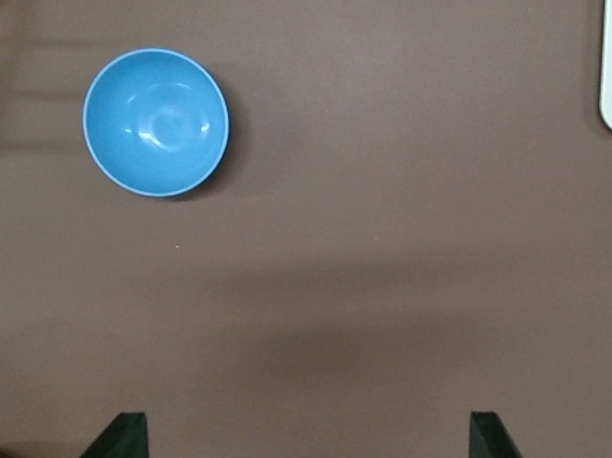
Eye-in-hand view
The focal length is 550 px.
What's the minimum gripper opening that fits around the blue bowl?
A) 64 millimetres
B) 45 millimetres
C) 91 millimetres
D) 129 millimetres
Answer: D
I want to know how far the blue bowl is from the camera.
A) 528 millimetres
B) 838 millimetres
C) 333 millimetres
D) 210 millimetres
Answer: A
